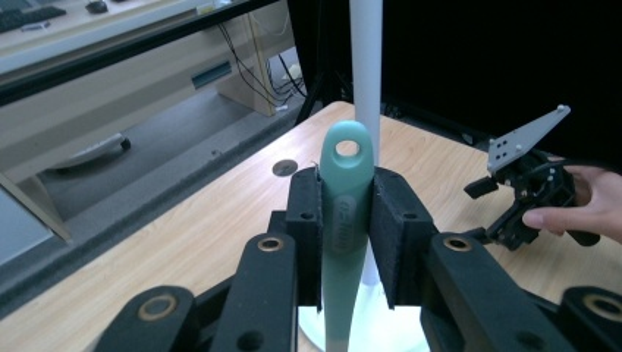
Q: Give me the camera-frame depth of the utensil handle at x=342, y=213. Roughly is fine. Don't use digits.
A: eleven centimetres
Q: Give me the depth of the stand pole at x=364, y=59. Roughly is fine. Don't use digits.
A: twenty centimetres
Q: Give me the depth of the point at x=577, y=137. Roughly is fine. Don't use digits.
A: one hundred fourteen centimetres
